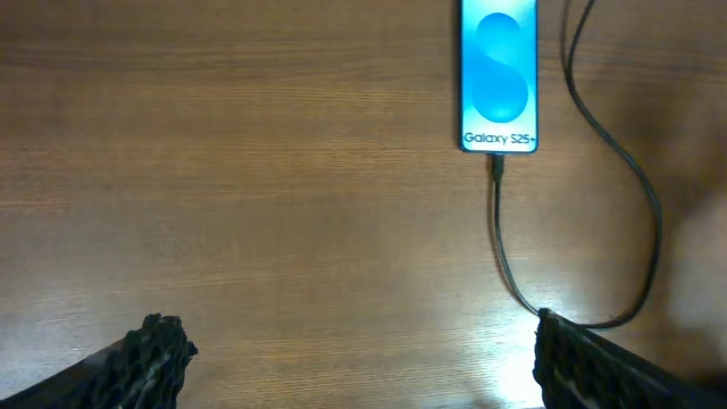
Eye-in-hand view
**Question:** What's the distance to the point at column 585, row 269 from the camera position in centimetres? Round it.
**Answer:** about 36 centimeters

**Question:** distance camera the point at column 624, row 103
Measure in centimetres. Round it.
**Answer:** about 37 centimeters

**Question:** What distance is the point at column 260, row 351 from the camera at in centimetres? Round it.
**Answer:** about 31 centimeters

